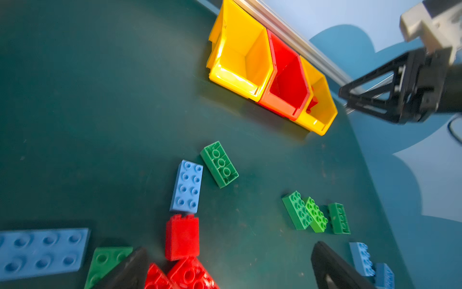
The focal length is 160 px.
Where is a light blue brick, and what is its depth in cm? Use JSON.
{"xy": [50, 247], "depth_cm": 13.6}
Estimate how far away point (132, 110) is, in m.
0.230
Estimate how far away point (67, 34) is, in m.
0.221
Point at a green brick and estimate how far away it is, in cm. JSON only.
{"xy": [217, 160], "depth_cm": 25.2}
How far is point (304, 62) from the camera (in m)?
0.460
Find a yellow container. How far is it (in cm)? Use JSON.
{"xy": [239, 62], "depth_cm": 40.6}
